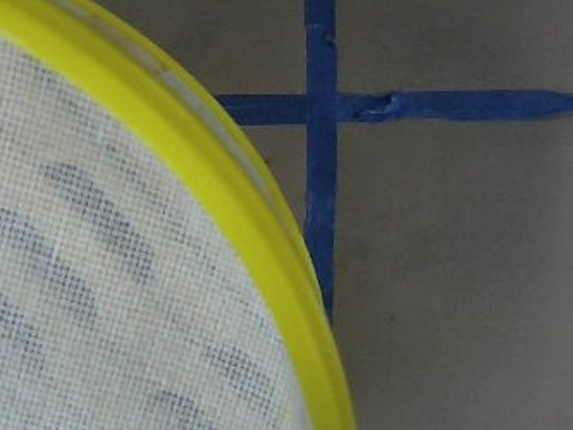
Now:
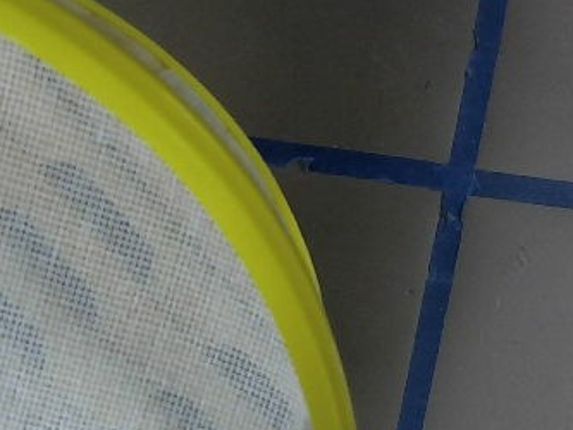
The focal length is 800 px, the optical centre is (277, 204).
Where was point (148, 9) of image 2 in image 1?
out of view
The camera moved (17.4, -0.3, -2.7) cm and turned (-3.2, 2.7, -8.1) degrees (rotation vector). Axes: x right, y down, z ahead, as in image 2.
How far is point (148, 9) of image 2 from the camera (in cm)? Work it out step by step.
Match in image 1: out of view, so can't triangulate
Estimated depth ≈ 28.2 cm
